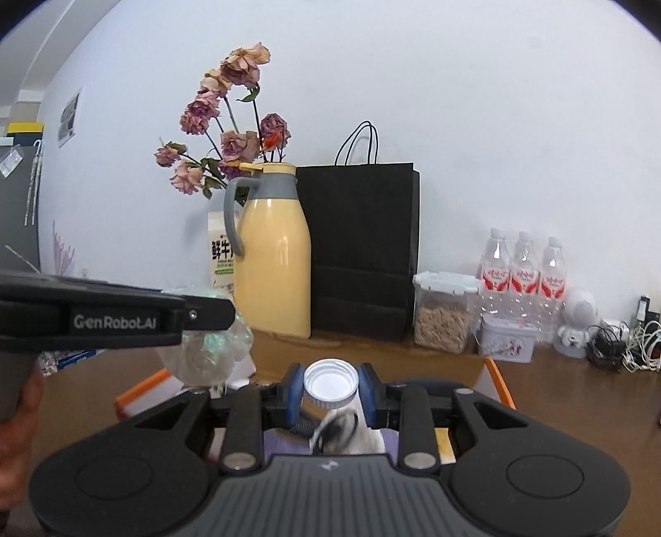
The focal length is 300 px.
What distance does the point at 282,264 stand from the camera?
1.598ft

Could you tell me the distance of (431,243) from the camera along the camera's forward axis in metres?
0.611

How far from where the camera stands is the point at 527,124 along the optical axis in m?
0.466

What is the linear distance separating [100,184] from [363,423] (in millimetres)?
1533

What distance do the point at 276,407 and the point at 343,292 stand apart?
504 millimetres

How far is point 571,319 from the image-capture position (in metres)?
0.471

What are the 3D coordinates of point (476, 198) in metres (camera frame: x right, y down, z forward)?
(0.297, -0.205, 0.552)

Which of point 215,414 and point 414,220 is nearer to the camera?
point 215,414

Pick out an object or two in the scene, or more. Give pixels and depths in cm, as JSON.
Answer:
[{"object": "white ribbed screw cap", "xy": [331, 382], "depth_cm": 13.0}]

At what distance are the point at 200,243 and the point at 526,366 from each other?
35.00 inches

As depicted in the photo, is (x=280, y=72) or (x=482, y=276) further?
(x=280, y=72)

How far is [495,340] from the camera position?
471mm

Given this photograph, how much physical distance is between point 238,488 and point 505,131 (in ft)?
2.284

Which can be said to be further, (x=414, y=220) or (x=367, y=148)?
(x=367, y=148)

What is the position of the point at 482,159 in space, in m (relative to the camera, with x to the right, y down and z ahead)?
(0.311, -0.285, 0.526)

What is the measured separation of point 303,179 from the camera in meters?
0.589

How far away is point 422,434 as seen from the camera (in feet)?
0.217

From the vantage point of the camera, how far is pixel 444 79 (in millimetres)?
509
